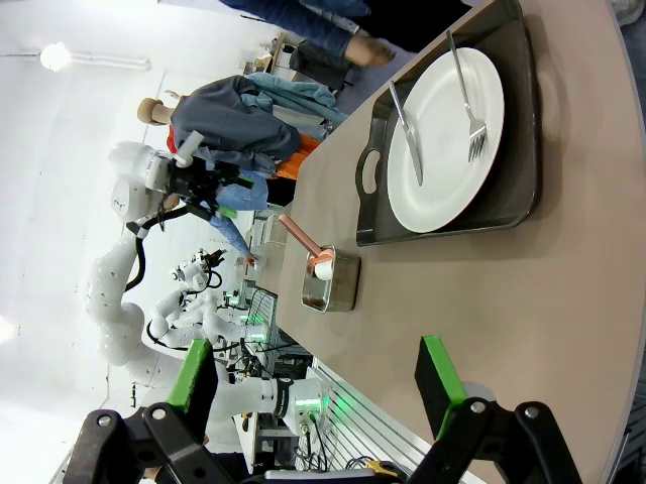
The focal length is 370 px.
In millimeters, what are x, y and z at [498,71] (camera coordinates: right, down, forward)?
(213, -217, 378)

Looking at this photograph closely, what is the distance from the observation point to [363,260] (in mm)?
664

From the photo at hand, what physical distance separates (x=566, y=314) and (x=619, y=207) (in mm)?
100

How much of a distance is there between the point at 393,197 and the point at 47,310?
4866 mm

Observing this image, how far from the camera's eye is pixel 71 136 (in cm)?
375.7

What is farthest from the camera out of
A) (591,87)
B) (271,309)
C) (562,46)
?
(271,309)

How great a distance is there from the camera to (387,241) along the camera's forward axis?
55.5cm

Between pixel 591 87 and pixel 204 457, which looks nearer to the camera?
pixel 204 457

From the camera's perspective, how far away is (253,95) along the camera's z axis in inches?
77.20

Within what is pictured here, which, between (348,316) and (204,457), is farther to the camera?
(348,316)

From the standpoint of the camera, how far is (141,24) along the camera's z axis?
351.8 centimetres

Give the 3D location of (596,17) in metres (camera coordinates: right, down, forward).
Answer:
(0.267, -0.226, 0.233)

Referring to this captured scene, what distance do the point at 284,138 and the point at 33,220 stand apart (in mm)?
3818

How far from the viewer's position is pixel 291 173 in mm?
2010

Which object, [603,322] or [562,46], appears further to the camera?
[562,46]

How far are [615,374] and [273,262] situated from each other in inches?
93.75

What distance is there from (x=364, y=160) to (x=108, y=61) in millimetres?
4935

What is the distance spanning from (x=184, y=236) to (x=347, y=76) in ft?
9.364

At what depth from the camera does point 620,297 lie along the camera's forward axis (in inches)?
8.35

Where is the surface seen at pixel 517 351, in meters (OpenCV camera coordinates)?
(0.182, 0.098, 0.304)

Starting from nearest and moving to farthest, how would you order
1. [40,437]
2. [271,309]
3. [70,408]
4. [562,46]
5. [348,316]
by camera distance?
[562,46]
[348,316]
[271,309]
[40,437]
[70,408]

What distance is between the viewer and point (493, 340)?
1.106ft

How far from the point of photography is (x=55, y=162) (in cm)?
367.7
